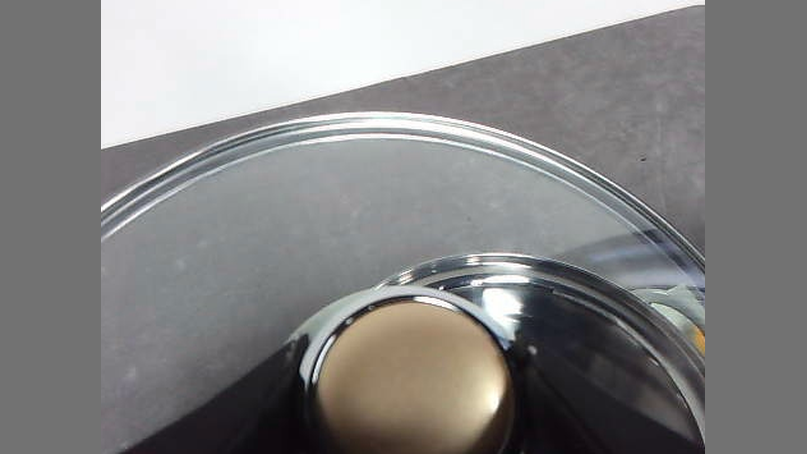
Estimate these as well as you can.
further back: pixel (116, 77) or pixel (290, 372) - pixel (116, 77)
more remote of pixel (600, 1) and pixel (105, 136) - pixel (600, 1)
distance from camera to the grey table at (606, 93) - 78.6 cm
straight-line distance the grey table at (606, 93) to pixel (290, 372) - 76.7 cm
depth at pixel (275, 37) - 71.7 cm
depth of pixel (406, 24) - 77.9 cm
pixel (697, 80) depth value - 80.3 cm
